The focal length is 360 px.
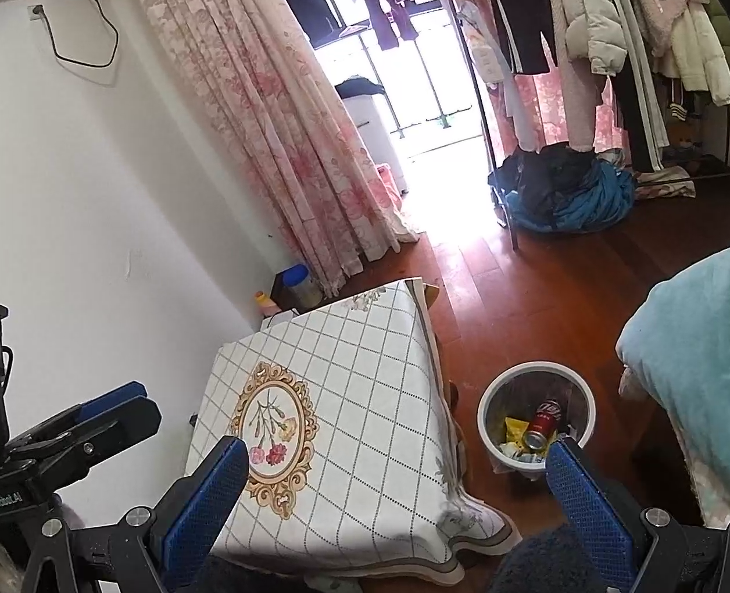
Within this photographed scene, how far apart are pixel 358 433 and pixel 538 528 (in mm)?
526

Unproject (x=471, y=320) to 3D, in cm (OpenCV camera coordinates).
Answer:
(37.9, 8.3, 123.4)

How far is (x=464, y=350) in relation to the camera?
1152mm

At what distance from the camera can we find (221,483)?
0.085 meters

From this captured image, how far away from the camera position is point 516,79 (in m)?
1.102

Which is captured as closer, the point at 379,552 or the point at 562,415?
the point at 379,552

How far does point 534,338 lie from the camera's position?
1061mm

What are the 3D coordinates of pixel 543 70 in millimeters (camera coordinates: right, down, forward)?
(602, -834, 973)

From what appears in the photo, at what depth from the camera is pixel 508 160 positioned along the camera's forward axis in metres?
1.441

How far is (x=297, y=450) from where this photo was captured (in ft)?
1.936

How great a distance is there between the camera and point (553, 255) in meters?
1.291

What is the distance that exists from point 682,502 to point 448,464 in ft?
2.130

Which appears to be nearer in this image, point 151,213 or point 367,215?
point 151,213

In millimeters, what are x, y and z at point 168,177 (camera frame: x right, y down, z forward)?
(-804, -501, 1242)

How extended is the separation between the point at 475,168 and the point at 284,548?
2.264 m

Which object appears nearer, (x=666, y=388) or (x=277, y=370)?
(x=666, y=388)

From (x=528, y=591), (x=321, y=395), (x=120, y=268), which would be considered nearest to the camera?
(x=528, y=591)

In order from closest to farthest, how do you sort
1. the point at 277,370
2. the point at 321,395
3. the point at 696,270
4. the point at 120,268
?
the point at 696,270 → the point at 321,395 → the point at 277,370 → the point at 120,268

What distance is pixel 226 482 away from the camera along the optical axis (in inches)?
3.49

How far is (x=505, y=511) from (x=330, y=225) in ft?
4.355

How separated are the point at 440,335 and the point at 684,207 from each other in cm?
135.4

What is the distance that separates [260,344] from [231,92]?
96.2 centimetres

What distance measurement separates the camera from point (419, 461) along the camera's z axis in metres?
0.484
